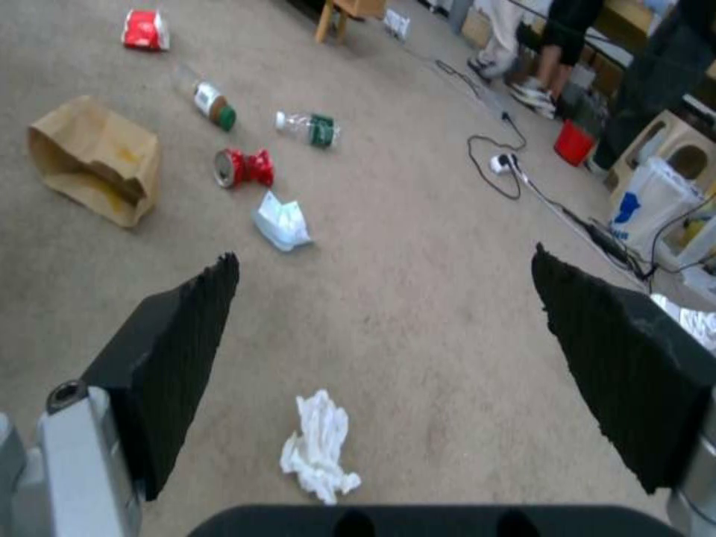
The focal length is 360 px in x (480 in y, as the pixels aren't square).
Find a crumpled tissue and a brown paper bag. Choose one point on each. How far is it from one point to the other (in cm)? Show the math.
Crumpled tissue: at (317, 448), depth: about 46.9 cm
Brown paper bag: at (97, 161), depth: about 55.8 cm
Gap in the image plane: about 46.1 cm
Depth gap = 55.8 - 46.9 = 8.9 cm
Distance = sqrt(gap in the image plane^2 + depth gap^2) = sqrt(46.1^2 + 8.9^2) = 47.0 cm
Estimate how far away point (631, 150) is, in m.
2.219
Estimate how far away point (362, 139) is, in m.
1.152
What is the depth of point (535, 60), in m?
2.955
